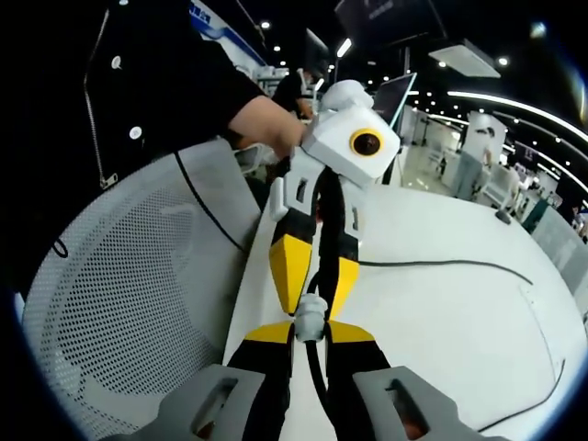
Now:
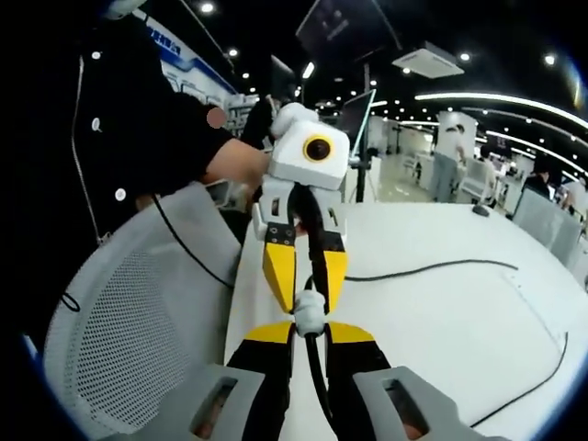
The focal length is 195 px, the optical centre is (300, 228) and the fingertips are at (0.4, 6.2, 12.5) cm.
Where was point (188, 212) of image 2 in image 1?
[209, 168]
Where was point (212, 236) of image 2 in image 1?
[232, 196]
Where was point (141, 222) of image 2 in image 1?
[153, 173]
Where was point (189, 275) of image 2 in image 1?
[203, 233]
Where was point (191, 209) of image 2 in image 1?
[212, 166]
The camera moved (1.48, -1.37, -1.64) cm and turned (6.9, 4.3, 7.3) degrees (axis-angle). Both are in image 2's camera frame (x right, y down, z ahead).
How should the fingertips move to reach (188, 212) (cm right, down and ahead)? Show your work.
Same point in image 1: (209, 168)
Lens distortion: too large to triangulate
Estimated depth ~ 27.9 cm
Right of the camera ~ -18.2 cm
Down from the camera ~ -2.6 cm
Offset = (right, down, depth) - fingertips = (-18.2, -2.6, 27.9) - (0.4, 6.2, 12.5) = (-18.6, -8.8, 15.4) cm
Is that point where the fingertips would close? no
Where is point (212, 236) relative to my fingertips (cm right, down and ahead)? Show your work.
Same point in image 1: (232, 196)
Lens distortion: small
Without the rotation = (232, 196) rotated by (-6.9, -4.3, -7.3) degrees = (214, 229)
Parallax in y = 229 - 236 = -7 px, too small to triangulate
Estimated depth ~ 32.2 cm
Right of the camera ~ -15.6 cm
Down from the camera ~ 1.4 cm
Offset = (right, down, depth) - fingertips = (-15.6, 1.4, 32.2) - (0.4, 6.2, 12.5) = (-16.0, -4.8, 19.7) cm
Is that point where the fingertips would close? no
